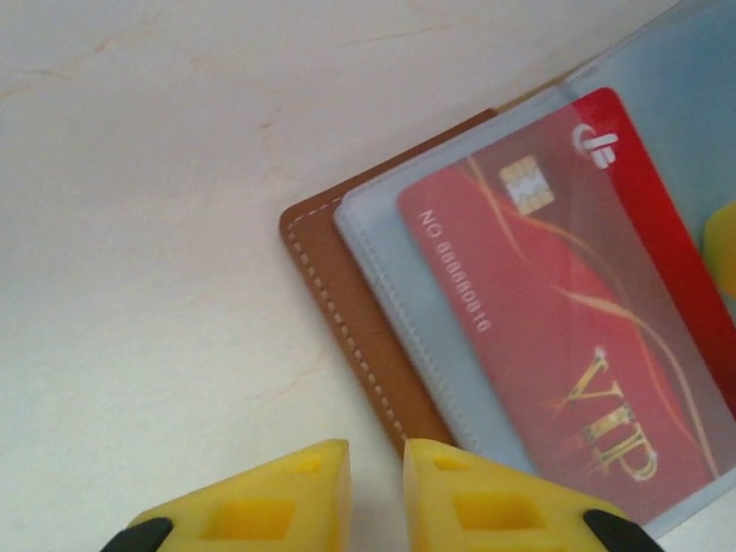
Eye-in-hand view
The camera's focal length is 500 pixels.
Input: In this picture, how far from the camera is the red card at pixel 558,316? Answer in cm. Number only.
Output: 10.2
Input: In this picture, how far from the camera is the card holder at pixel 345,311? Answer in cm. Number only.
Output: 11.0
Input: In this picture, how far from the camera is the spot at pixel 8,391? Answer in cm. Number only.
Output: 10.9
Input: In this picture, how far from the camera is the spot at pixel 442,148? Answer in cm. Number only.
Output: 10.5
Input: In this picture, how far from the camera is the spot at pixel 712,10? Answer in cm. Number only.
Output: 12.0
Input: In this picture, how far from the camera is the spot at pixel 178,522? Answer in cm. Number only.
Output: 6.2
